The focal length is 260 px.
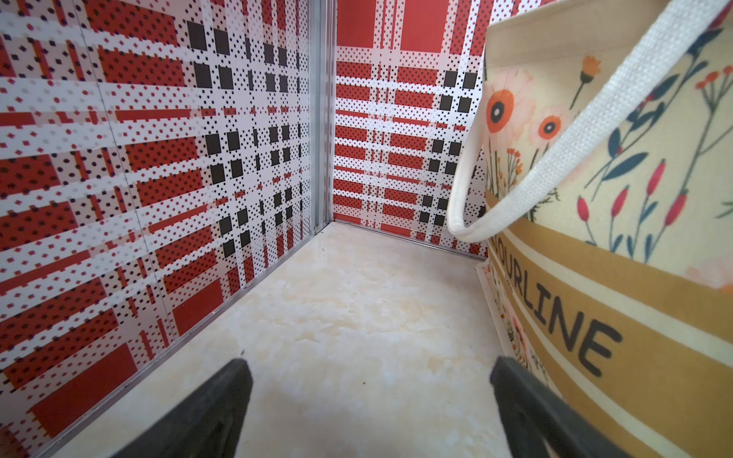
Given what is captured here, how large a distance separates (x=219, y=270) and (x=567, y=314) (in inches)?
15.37

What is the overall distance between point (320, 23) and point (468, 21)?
23.6 cm

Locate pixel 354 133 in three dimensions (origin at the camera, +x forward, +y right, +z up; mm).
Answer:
(514, -31, 175)

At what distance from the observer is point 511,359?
9.0 centimetres

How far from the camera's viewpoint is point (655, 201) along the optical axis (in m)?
0.12

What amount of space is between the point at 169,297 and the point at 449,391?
324 mm

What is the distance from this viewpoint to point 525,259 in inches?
7.35

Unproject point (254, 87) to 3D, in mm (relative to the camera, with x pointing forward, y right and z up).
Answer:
(355, -160, 180)

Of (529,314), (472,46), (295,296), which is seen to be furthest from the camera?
(472,46)

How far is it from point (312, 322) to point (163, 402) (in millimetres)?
144

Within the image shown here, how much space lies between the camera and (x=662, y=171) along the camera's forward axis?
4.51 inches

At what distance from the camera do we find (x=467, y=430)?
221 millimetres

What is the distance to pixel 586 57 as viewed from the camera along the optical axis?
143 mm

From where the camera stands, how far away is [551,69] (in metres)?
0.16

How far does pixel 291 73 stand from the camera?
0.42 meters

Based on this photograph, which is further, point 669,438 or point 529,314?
point 529,314

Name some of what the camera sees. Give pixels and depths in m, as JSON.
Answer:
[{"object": "white handle", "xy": [554, 159], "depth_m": 0.144}]
